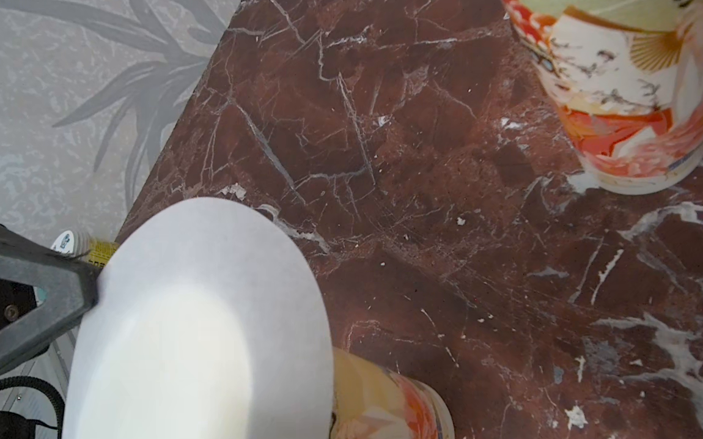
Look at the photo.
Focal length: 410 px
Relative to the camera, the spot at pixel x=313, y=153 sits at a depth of 40.3 centimetres.
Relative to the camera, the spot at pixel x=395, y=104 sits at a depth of 36.2 centimetres.
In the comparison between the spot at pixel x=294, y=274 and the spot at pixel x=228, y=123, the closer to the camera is the spot at pixel x=294, y=274.
